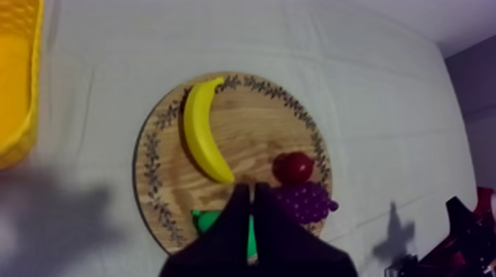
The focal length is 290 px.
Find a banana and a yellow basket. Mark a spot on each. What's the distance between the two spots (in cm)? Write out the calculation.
Banana: pixel (202, 145), depth ≈ 37.0 cm
Yellow basket: pixel (21, 12), depth ≈ 26.2 cm
Difference in the image plane ≈ 30.2 cm
Depth difference = 37.0 − 26.2 = 10.8 cm
Total distance = √(difference in the image plane² + depth difference²) = √(30.2² + 10.8²) = 32.1 cm
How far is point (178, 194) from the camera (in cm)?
37.7
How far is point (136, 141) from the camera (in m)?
0.373
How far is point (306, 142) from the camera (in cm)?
49.1
